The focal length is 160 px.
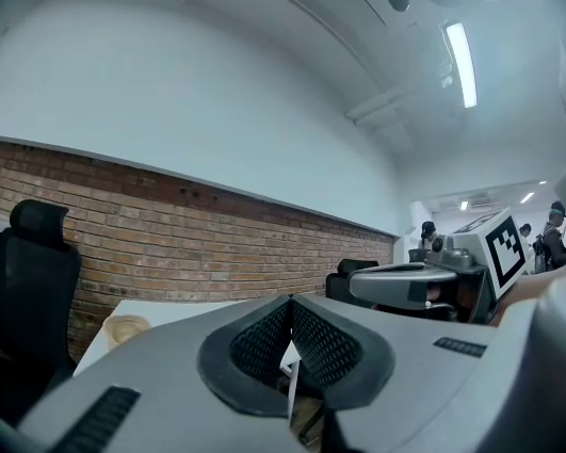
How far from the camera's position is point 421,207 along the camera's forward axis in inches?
153.28

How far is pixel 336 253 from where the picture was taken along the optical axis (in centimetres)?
156.7

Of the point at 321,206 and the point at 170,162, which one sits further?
the point at 321,206

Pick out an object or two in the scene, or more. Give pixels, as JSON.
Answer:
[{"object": "container", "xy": [125, 330]}]

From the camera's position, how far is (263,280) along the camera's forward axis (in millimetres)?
1096

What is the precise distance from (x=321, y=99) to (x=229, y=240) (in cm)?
167.8

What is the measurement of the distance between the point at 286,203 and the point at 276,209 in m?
0.127

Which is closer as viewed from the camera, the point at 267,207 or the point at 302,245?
the point at 267,207

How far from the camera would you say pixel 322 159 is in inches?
52.23

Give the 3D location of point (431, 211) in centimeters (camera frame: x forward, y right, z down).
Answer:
(456.4, 542.8, -48.0)

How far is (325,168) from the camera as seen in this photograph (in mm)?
1345

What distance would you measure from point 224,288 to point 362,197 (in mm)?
1655

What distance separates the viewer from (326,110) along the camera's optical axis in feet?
4.728

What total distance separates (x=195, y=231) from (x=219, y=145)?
509 millimetres

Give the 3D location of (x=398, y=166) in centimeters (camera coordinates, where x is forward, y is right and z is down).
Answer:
(264.8, 230.2, -118.2)

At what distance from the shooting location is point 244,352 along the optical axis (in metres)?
0.064

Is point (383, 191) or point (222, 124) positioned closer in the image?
point (222, 124)

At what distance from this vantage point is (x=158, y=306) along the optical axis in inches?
26.56
